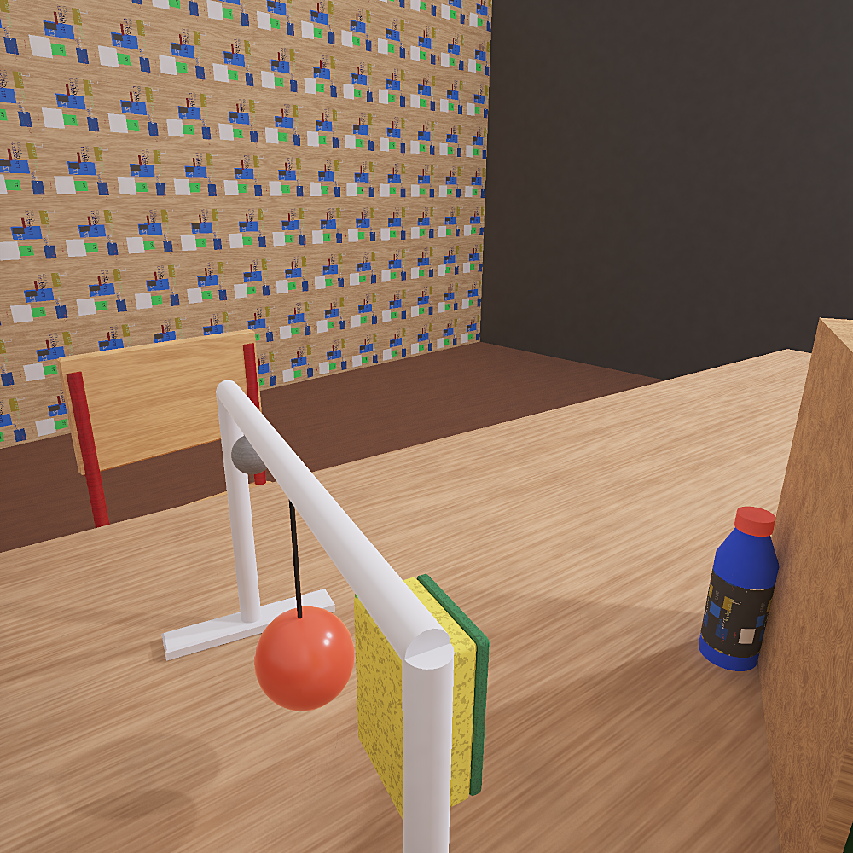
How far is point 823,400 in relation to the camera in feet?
1.55

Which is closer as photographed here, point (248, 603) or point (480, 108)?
point (248, 603)

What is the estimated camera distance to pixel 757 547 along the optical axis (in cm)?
53.3

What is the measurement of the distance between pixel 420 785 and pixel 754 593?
40.8 cm

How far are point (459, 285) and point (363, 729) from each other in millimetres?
4862

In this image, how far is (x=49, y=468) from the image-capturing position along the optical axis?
9.228ft

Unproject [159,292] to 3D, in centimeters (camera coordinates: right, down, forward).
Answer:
(-142.1, -71.6, 337.5)

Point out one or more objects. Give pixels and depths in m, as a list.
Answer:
- ball [304,658]: 0.398 m

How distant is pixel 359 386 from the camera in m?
4.06

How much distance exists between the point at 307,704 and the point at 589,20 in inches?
185.44

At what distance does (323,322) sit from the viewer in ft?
13.69

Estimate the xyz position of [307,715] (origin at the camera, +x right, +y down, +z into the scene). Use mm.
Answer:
(-97, 235, 514)

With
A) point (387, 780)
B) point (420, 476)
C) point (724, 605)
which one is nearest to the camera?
point (387, 780)

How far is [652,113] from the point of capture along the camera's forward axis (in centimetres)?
390.4

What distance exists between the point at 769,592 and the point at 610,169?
4181 mm

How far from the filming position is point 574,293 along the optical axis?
459.1 centimetres

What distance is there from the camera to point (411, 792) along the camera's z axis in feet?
0.80

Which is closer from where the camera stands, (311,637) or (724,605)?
(311,637)
